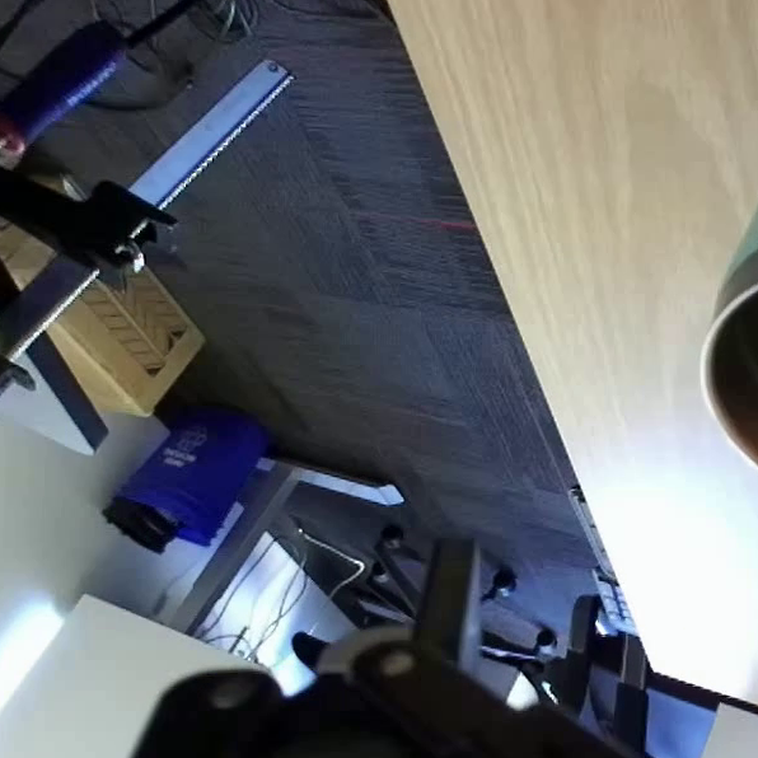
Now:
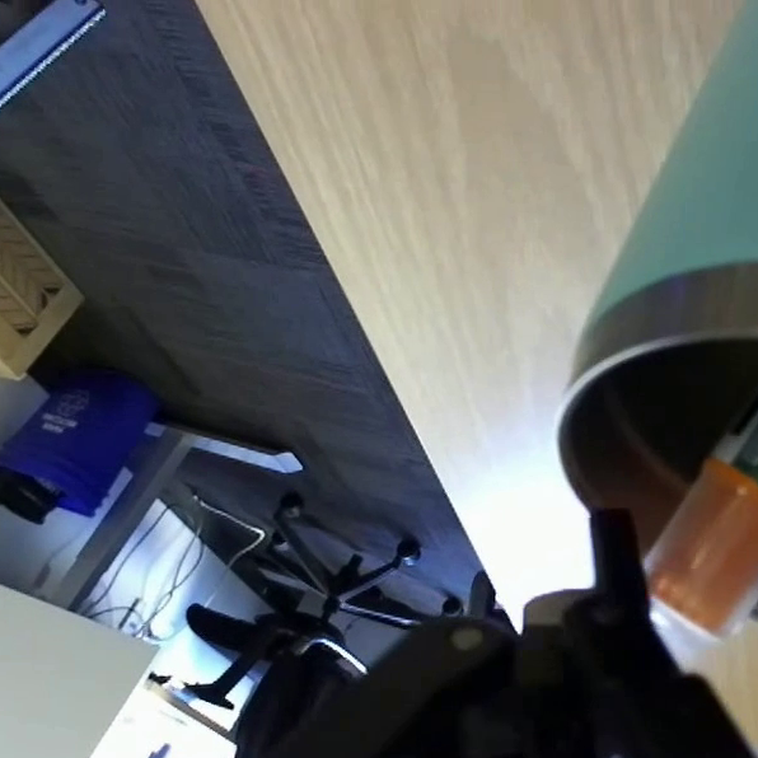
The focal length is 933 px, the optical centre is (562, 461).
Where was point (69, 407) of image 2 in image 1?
[188, 443]
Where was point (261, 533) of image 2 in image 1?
[361, 565]
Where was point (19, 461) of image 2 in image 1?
[143, 493]
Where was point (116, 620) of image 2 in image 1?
[226, 646]
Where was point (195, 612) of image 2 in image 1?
[300, 639]
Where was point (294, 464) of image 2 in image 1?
[395, 497]
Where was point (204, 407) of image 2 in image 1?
[311, 443]
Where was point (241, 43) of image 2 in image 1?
[448, 99]
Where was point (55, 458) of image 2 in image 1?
[175, 490]
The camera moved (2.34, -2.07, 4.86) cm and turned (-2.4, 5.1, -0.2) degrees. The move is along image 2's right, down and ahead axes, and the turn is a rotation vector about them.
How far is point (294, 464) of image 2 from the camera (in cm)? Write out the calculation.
Same point in image 1: (395, 497)
Lens distortion: small
Corrected for the turn = (395, 497) rotated by (2.4, -5.1, 0.2) degrees = (308, 457)
Shift in x = 308 - 294 = 14 px
Pixels from centre = 308 - 562 = -254 px
Depth = (focal length * move right - pixels from centre * move ahead) / shift = (933 * 2.34 - (-254) * 4.86) / 14 = (2183.22 - (-1234.44)) / 14 = 3417.66 / 14 = 244.1 cm
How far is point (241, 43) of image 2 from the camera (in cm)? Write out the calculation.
Same point in image 1: (448, 99)
Lens distortion: small
Corrected for the turn = (448, 99) rotated by (2.4, -5.1, 0.2) degrees = (361, 47)
Shift in x = 361 - 241 = 120 px
Pixels from centre = 361 - 562 = -201 px
Depth = (focal length * move right - pixels from centre * move ahead) / shift = (933 * 2.34 - (-201) * 4.86) / 120 = (2183.22 - (-976.86)) / 120 = 3160.08 / 120 = 26.3 cm
